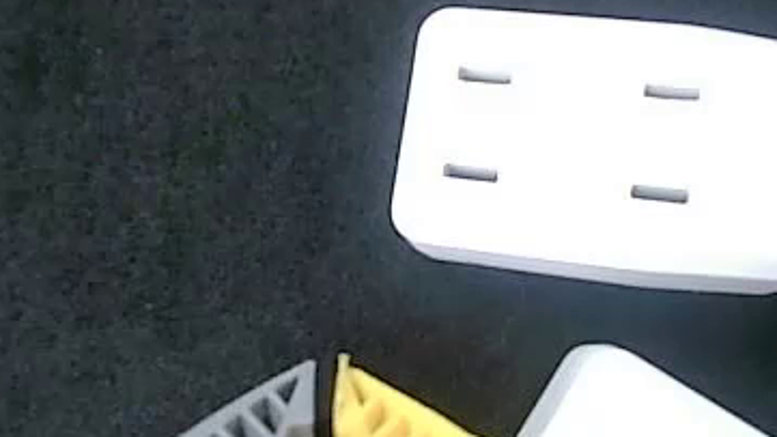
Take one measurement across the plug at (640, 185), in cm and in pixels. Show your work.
Physical span ~ 3.1 cm
Edge pixels: (628, 282), (661, 24)
Apparent span = sqrt((661 - 628)**2 + (282 - 24)**2) = 260 px
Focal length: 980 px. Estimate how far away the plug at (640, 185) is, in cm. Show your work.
Depth = focal length * physical span / apparent span = 980 * 3.1 / 260 = 11.7 cm
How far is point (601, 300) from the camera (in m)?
0.135
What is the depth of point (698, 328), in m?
0.134
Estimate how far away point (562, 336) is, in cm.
13.5
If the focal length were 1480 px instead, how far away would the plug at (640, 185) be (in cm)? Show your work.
Depth = focal length * physical span / apparent span = 1480 * 3.1 / 260 = 17.6 cm
